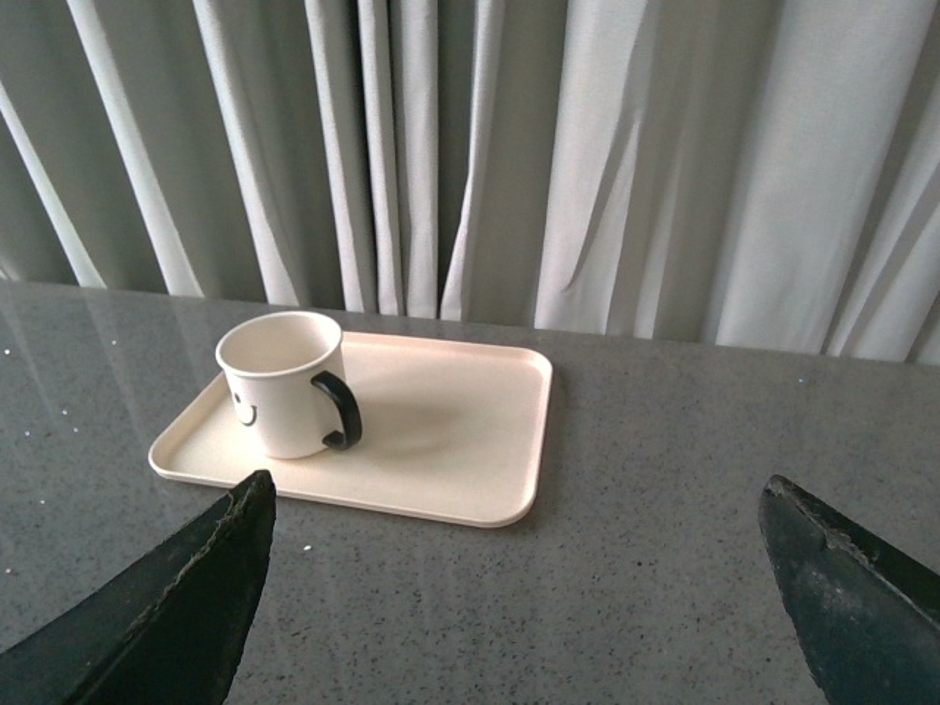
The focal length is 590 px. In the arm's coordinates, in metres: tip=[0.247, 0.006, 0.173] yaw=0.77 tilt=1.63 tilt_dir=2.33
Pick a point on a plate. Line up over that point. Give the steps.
Plate: at (457, 426)
Going straight down, the gripper lands: below the picture
Error right in the picture ≈ -0.023 m
Error up in the picture ≈ 0.337 m
Picture right, in the arm's axes = (cos(yaw), sin(yaw)) = (cos(0.77), sin(0.77)) = (0.718, 0.696)
Picture up, in the arm's axes = (-sin(yaw), cos(yaw)) = (-0.696, 0.718)
Move = error right × picture right + error up × picture up = -0.023 × (0.718, 0.696) + 0.337 × (-0.696, 0.718) = (-0.251, 0.226) m
Goal = tip + move = (0.247, 0.006) + (-0.251, 0.226) = (-0.004, 0.232) m
Distance to move = √((-0.251)² + 0.226²) = 0.338 m
Already lined up (within 0.02 m)? 0.338 ≥ 0.02, so no
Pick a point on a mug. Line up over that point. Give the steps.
Mug: at (282, 382)
Going straight down, the gripper lands: below the picture
Error right in the picture ≈ -0.143 m
Error up in the picture ≈ 0.284 m
Picture right, in the arm's axes = (cos(yaw), sin(yaw)) = (cos(0.77), sin(0.77)) = (0.718, 0.696)
Picture up, in the arm's axes = (-sin(yaw), cos(yaw)) = (-0.696, 0.718)
Move = error right × picture right + error up × picture up = -0.143 × (0.718, 0.696) + 0.284 × (-0.696, 0.718) = (-0.300, 0.104) m
Goal = tip + move = (0.247, 0.006) + (-0.300, 0.104) = (-0.053, 0.110) m
Distance to move = √((-0.300)² + 0.104²) = 0.318 m
Already lined up (within 0.02 m)? 0.318 ≥ 0.02, so no
